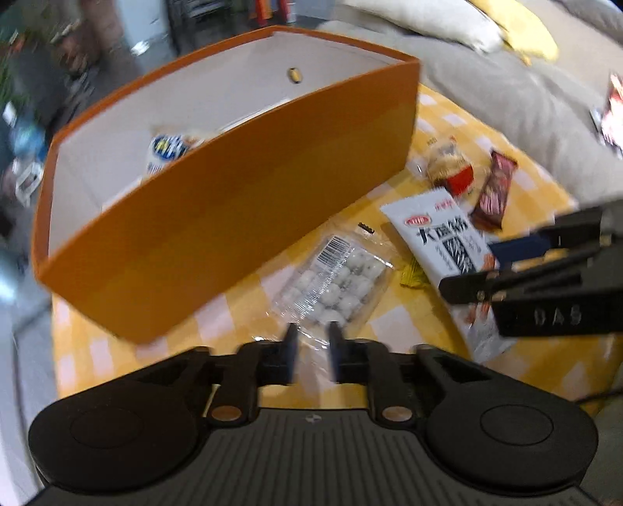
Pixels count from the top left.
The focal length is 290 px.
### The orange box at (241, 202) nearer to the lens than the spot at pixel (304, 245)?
Yes

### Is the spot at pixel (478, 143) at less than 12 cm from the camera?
No

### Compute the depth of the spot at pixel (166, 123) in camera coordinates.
I'd say 28 cm.

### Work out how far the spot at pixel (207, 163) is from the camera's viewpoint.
Somewhere near 13 cm.

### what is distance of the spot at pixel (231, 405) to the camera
It's about 6 cm away.

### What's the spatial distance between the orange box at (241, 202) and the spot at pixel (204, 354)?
Close to 10 cm.

